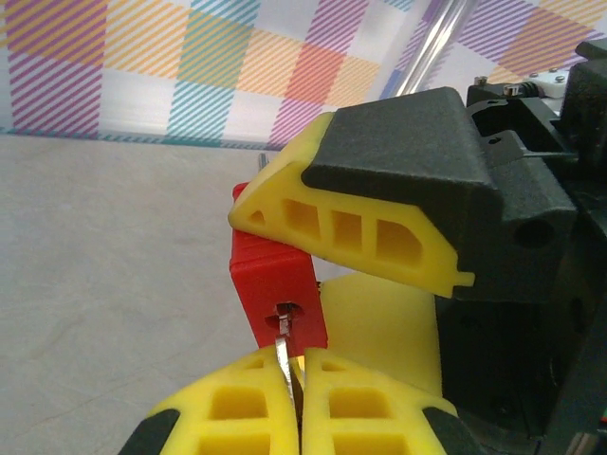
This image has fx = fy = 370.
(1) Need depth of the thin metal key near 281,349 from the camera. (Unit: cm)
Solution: 8.6 cm.
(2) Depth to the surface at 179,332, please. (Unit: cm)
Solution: 30.5 cm.
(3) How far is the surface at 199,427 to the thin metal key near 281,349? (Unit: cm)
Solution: 3.0 cm.
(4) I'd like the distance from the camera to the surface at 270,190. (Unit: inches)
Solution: 3.6 in.
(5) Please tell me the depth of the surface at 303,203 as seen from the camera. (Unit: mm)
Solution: 94 mm.
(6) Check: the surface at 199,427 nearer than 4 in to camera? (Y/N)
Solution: Y.
